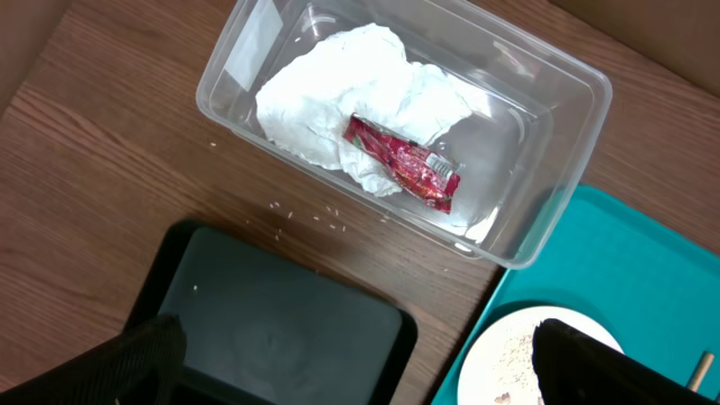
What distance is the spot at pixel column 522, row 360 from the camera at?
The camera's distance to the spot at pixel column 522, row 360 comes out to 40cm.
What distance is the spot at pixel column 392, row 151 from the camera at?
The camera's distance to the spot at pixel column 392, row 151 comes out to 37cm.
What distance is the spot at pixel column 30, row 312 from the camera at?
The camera's distance to the spot at pixel column 30, row 312 comes out to 39cm.
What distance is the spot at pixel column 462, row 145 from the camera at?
The camera's distance to the spot at pixel column 462, row 145 comes out to 41cm.
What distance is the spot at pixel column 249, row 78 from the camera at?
The camera's distance to the spot at pixel column 249, row 78 comes out to 37cm.
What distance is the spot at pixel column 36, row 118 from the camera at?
The camera's distance to the spot at pixel column 36, row 118 comes out to 40cm.
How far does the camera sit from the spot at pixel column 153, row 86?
The distance between the lens and the spot at pixel column 153, row 86 is 40cm.
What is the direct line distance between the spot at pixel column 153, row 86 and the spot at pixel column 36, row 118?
The direct distance between the spot at pixel column 153, row 86 and the spot at pixel column 36, row 118 works out to 13cm.
